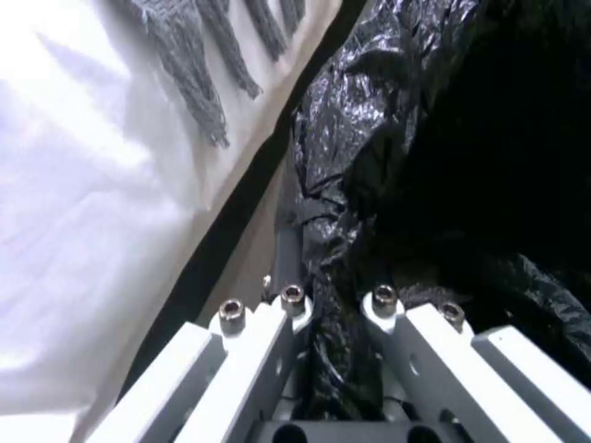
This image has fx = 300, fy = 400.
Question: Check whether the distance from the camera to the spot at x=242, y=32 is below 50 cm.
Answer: yes

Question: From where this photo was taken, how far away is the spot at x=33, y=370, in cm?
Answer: around 16.4 cm

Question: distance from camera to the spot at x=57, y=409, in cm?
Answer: around 17.5 cm

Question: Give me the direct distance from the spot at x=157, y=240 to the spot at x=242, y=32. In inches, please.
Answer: around 7.2 in

